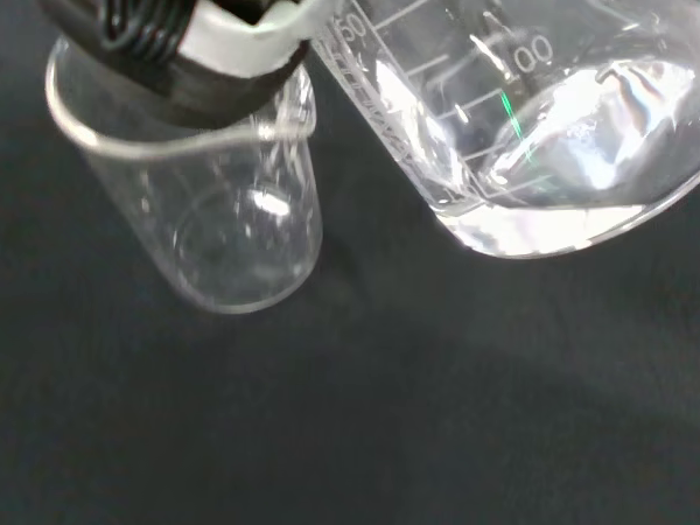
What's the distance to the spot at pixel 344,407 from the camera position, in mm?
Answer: The depth is 249 mm.
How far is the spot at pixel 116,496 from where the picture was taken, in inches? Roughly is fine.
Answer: Estimated at 9 in.
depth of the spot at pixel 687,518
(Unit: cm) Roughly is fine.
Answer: About 22 cm from the camera.
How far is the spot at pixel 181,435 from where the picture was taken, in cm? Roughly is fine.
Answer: Around 25 cm.
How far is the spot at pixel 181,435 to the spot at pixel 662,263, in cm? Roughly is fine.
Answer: That's roughly 19 cm.
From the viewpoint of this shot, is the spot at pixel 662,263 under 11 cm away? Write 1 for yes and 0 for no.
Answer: 0
